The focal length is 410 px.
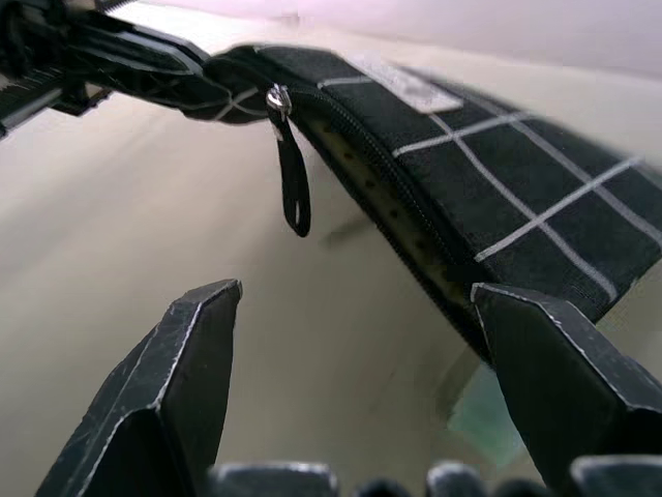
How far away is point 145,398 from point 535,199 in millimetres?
147

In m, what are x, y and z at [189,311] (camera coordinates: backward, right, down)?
(-0.076, -0.025, 0.012)

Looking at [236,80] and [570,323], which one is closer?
[570,323]

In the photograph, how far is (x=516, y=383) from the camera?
0.274 feet

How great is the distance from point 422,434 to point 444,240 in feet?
0.243

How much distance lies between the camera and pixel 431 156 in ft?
0.496

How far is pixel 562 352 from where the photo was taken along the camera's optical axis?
6.9cm

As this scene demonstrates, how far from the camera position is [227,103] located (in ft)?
0.657

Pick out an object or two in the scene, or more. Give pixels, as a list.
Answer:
- highlighter [485, 413]

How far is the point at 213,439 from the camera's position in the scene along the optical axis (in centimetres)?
7.5

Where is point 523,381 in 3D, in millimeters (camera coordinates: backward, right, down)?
(-81, 39, 27)

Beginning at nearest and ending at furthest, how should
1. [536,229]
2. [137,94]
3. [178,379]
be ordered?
[178,379] < [536,229] < [137,94]

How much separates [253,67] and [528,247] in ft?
0.433

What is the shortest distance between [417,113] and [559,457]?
137mm

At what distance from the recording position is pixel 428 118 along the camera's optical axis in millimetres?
170

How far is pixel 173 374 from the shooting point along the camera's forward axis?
6.2cm

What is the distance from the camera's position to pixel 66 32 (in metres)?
0.170

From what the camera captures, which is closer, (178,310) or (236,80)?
(178,310)
